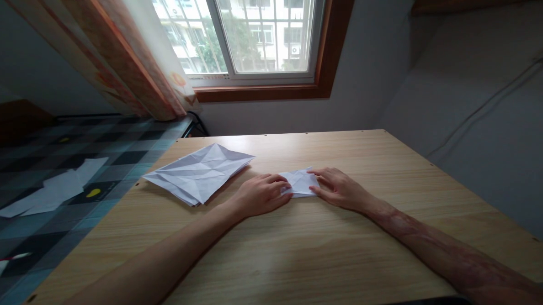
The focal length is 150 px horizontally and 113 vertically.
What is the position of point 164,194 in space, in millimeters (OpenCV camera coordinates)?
(-275, 146, 409)

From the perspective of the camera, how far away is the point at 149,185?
0.439 metres

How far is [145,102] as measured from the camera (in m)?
0.893

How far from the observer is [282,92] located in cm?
107.6

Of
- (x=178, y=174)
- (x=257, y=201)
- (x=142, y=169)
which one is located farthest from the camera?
(x=142, y=169)

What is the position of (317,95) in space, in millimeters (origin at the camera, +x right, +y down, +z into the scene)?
(346, -568, 1073)

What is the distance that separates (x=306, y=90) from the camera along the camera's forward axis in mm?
1063

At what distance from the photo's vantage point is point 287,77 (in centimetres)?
105.9

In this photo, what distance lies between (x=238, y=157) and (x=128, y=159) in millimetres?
597

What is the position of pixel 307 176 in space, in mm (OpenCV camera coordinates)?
(103, 90, 403)

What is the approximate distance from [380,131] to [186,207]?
79.4cm

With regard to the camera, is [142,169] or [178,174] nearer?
[178,174]

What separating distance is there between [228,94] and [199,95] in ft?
0.622

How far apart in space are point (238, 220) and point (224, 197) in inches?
3.98

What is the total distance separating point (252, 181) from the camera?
35.3 cm

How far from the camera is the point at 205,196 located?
0.372 meters

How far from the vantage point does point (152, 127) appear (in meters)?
0.978

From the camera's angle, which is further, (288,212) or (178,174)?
(178,174)

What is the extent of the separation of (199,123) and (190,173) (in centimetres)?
86.3

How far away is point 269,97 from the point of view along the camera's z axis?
1.102m

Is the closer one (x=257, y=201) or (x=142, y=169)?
(x=257, y=201)

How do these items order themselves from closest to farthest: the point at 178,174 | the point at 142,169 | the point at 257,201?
the point at 257,201 < the point at 178,174 < the point at 142,169

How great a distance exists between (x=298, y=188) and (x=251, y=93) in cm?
99.3
